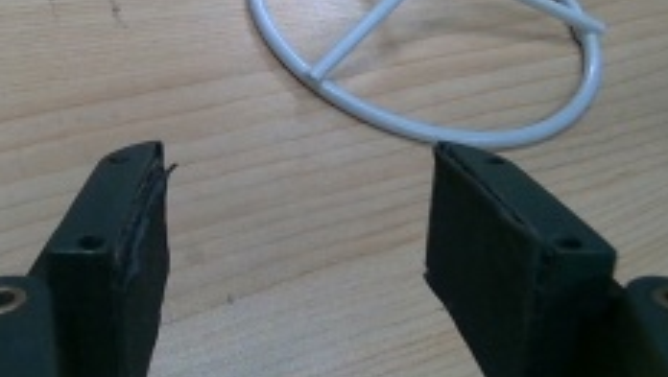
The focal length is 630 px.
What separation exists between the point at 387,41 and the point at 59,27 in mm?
118

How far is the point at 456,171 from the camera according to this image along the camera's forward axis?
0.316 ft

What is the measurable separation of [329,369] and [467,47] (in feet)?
0.457

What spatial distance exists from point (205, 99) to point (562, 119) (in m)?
0.121

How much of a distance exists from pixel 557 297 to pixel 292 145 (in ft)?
0.414

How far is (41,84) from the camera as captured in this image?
183mm

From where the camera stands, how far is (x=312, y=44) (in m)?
0.223

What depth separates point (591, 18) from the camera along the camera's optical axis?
25.5 cm

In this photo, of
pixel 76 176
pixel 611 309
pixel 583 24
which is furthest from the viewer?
pixel 583 24

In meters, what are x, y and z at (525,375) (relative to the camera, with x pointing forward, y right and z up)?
(0.082, 0.023, -0.023)

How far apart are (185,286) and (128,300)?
0.089m

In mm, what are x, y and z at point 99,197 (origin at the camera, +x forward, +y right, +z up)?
(81, -32, -1)

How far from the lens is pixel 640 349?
0.068 metres

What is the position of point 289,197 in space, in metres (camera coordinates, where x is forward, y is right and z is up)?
(0.184, -0.014, -0.002)

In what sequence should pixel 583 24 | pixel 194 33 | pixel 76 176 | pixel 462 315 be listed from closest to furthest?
pixel 462 315 < pixel 76 176 < pixel 194 33 < pixel 583 24

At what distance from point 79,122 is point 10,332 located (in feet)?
0.435

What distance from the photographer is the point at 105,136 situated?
179 millimetres

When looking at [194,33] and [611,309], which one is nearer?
[611,309]

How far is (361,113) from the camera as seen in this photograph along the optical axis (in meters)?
0.205

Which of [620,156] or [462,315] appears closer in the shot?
[462,315]

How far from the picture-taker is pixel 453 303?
3.93 inches

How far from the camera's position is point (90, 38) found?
0.199m
